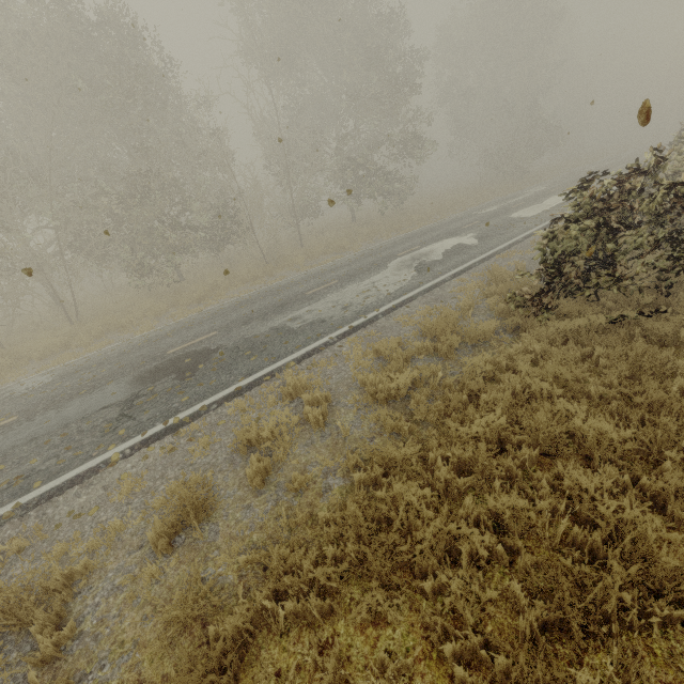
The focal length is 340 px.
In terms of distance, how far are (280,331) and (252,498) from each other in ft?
18.1

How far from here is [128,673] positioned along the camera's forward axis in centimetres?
327

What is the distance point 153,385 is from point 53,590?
4.69 metres

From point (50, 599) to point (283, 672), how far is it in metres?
3.04

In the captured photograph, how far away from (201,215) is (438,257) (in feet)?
40.9

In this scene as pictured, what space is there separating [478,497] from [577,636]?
1647 millimetres

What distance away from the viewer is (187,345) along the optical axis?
33.0 ft

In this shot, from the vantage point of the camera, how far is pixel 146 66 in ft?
48.0

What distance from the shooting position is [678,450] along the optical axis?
402 centimetres

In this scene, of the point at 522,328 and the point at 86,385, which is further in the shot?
the point at 86,385

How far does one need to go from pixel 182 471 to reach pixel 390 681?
396 cm

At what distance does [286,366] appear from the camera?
7984 mm

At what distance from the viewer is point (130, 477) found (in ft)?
17.9

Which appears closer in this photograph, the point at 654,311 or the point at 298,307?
the point at 654,311

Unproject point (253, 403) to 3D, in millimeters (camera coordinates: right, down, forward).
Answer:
(-1781, 1241, 6906)

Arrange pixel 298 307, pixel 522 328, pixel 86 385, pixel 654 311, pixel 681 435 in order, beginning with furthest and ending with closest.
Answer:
1. pixel 298 307
2. pixel 86 385
3. pixel 522 328
4. pixel 654 311
5. pixel 681 435

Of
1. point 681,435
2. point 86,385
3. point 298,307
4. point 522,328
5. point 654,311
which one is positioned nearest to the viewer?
point 681,435

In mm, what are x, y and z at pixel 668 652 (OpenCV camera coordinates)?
(2614, 2486, 2738)

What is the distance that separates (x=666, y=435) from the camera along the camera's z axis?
161 inches

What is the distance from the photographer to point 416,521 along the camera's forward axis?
12.8 ft

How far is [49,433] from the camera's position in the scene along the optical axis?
7.08 meters

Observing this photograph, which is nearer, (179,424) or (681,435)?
(681,435)
